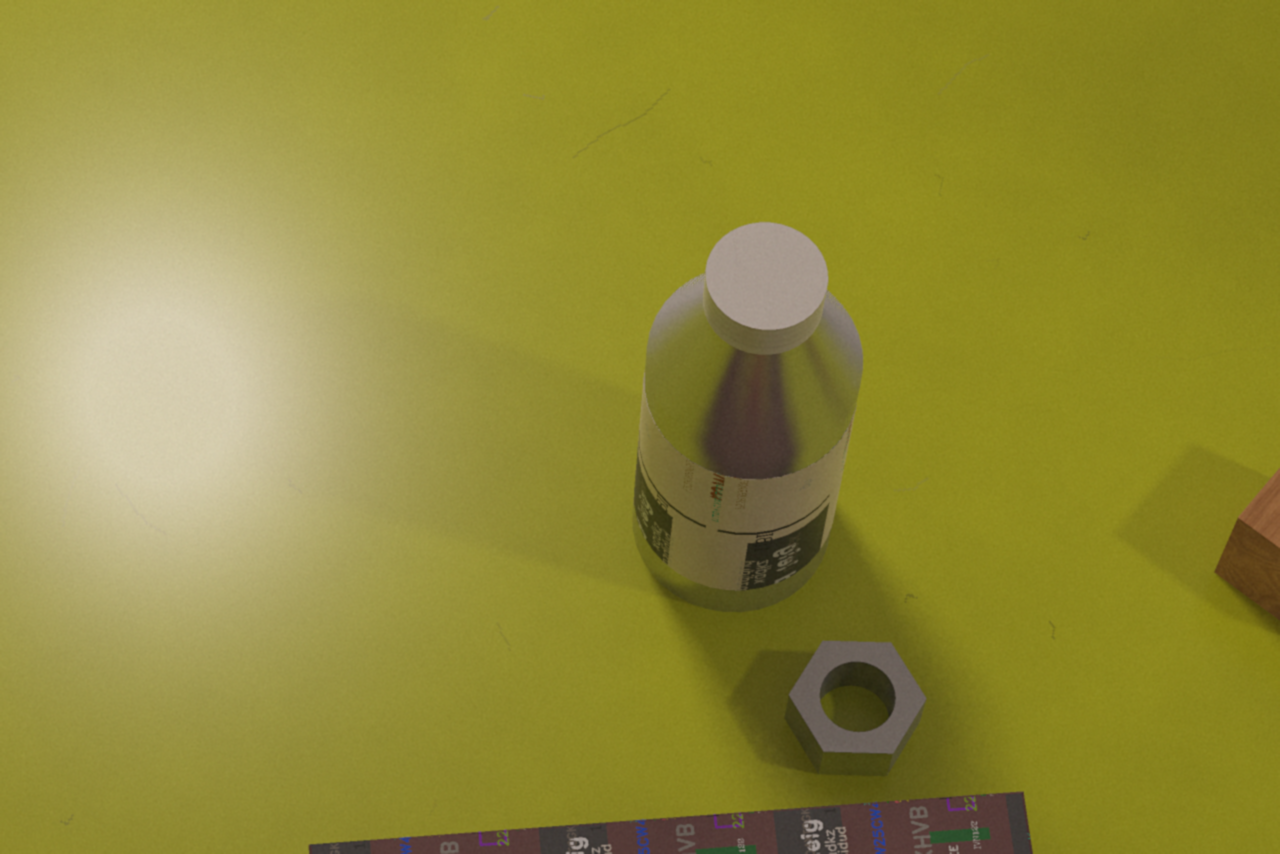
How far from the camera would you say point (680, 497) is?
37.07 inches

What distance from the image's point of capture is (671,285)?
1.039 meters

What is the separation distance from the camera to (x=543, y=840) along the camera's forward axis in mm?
922

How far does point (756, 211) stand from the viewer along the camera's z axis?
41.39 inches

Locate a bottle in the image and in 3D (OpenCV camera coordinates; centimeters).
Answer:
[745,423], at (2.6, -0.1, 90.0)

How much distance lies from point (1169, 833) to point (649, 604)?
6.08 inches

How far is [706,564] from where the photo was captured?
96.8 cm

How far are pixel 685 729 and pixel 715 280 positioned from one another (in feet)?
0.504

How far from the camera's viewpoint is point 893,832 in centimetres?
92.7

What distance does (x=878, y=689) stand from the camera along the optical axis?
0.980 meters

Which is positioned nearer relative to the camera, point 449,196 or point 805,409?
point 805,409

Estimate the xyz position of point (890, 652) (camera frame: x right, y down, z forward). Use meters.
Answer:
(0.068, 0.061, 0.971)

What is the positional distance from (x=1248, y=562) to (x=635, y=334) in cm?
18.5

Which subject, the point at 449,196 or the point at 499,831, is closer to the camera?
the point at 499,831

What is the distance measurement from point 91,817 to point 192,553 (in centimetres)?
8.1

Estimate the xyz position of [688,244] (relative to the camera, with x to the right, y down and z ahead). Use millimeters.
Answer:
(14, -53, 1045)

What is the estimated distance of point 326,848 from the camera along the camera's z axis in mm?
919
